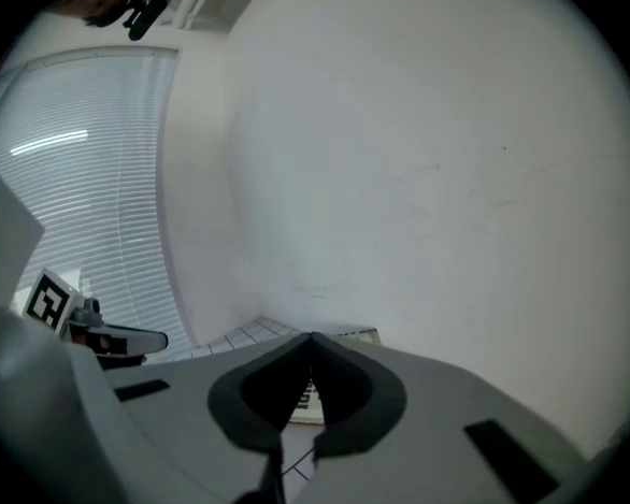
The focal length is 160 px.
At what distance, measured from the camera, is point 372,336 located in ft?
0.98

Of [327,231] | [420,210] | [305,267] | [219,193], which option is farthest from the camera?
[219,193]

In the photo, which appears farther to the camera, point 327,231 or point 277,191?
point 277,191

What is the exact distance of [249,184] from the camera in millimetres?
516

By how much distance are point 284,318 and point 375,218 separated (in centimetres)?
44.1

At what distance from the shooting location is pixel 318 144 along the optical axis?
0.31 metres

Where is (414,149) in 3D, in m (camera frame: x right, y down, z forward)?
(0.151, -0.155, 0.202)

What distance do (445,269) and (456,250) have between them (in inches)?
1.25

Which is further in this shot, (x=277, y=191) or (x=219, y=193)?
(x=219, y=193)

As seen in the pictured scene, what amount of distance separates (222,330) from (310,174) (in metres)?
0.61

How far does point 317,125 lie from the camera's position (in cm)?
30.0

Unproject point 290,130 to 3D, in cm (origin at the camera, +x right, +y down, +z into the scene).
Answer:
(-5.9, -30.4, 35.0)

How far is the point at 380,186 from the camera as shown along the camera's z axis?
0.25 m

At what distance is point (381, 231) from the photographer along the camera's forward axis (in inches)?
10.54

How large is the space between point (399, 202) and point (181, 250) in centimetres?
64.8

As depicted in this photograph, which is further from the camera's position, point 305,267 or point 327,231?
point 305,267

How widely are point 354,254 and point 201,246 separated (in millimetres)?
536

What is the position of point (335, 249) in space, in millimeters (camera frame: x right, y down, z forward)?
(44, -5, 339)

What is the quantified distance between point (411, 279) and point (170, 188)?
768mm

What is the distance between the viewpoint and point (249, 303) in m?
0.63

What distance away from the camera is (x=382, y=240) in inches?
10.61

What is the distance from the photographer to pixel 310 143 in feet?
1.06

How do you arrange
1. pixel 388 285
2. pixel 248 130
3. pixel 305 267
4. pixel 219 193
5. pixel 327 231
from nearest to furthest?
1. pixel 388 285
2. pixel 327 231
3. pixel 305 267
4. pixel 248 130
5. pixel 219 193
